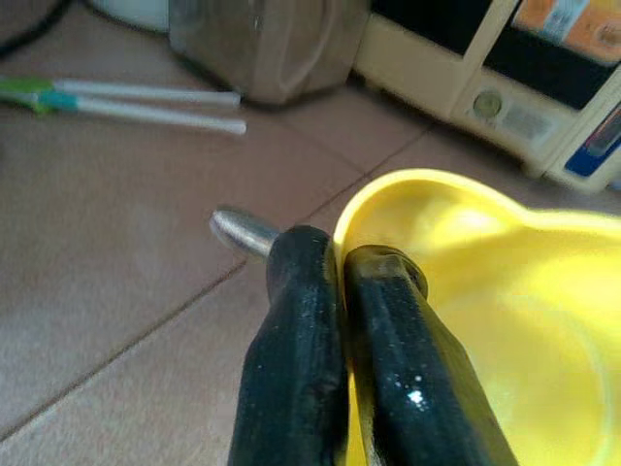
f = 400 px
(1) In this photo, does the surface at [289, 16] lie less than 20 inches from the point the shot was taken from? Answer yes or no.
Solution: yes
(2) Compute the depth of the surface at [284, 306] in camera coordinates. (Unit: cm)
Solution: about 6.6 centimetres
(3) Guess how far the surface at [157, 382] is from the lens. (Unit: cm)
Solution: about 13.7 centimetres
